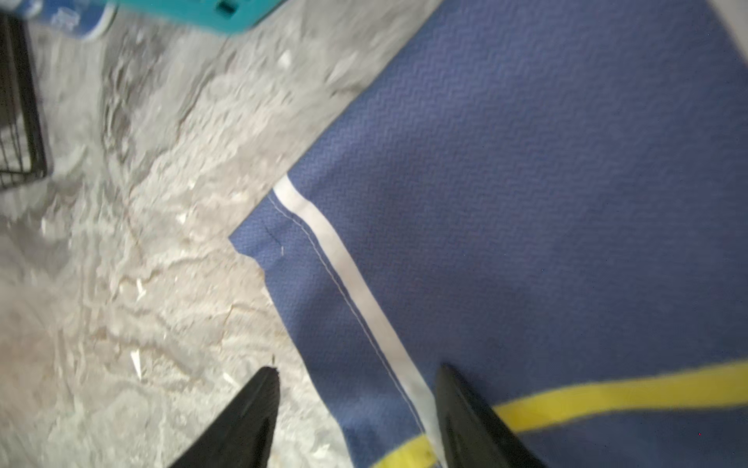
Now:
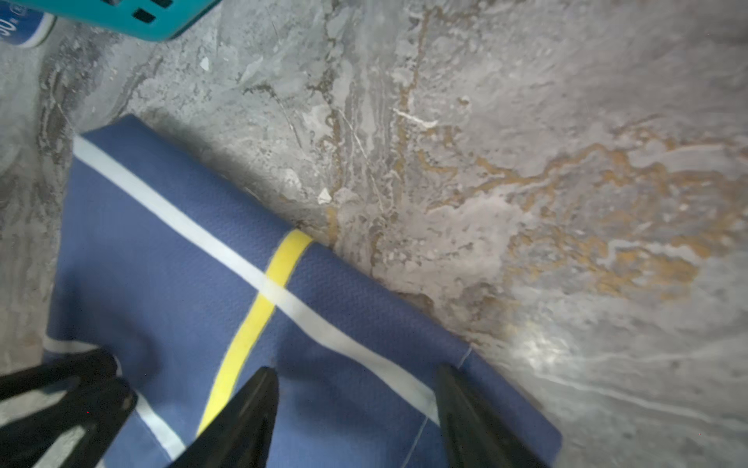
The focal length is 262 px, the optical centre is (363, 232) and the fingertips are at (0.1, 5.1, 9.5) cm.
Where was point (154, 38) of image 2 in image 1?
[230, 30]
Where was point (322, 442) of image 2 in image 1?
out of view
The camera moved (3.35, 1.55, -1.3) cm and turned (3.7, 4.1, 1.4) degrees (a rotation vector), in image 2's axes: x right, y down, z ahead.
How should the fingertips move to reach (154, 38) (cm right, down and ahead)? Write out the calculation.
Match in image 1: (230, 30)
Lens distortion: small
With the camera's turn undone = (230, 30) rotated by (-3.7, -4.1, -1.4) degrees = (208, 52)
Parallax in x = 208 − 154 = 54 px
Pixels from centre = 208 − 363 = -155 px
Depth = (focal length × move right − pixels from centre × move ahead) / parallax = (262 × 3.35 − (-155) × (-1.3)) / 54 = (877.7 − 201.5) / 54 = 676.2 / 54 = 12.5 cm
Right of the camera ≈ -10.0 cm
Down from the camera ≈ -8.6 cm
Offset = (right, down, depth) − fingertips = (-10.0, -8.6, 12.5) − (0.1, 5.1, 9.5) = (-10.1, -13.7, 3.0) cm
Between the fingers? no
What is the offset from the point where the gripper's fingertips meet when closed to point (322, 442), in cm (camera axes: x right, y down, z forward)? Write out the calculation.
Match in image 1: out of view, so can't triangulate
Depth ≈ 10.8 cm
Right of the camera ≈ -1.7 cm
Down from the camera ≈ 8.1 cm
Offset = (right, down, depth) − fingertips = (-1.7, 8.1, 10.8) − (0.1, 5.1, 9.5) = (-1.8, 3.0, 1.3) cm
Between the fingers? no
